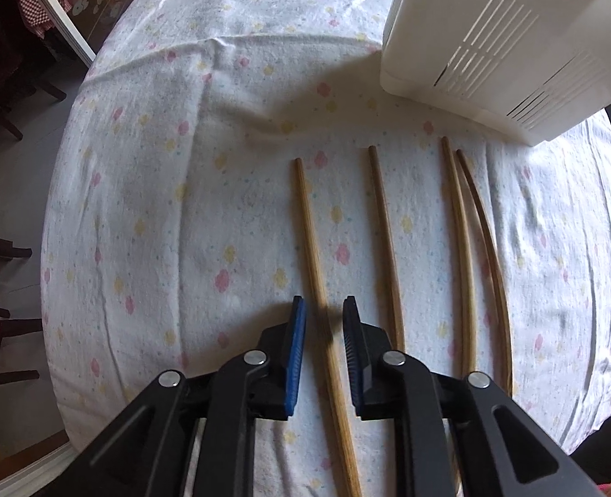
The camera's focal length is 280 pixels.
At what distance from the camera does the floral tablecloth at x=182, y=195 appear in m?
Somewhere near 0.135 m.
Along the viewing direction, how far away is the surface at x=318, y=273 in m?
Roughly 0.131 m.
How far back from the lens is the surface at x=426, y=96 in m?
It's about 0.135 m away.
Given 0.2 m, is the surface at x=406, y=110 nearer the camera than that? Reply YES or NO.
YES
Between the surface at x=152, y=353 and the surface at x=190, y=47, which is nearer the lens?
the surface at x=152, y=353
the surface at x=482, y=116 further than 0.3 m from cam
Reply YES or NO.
NO
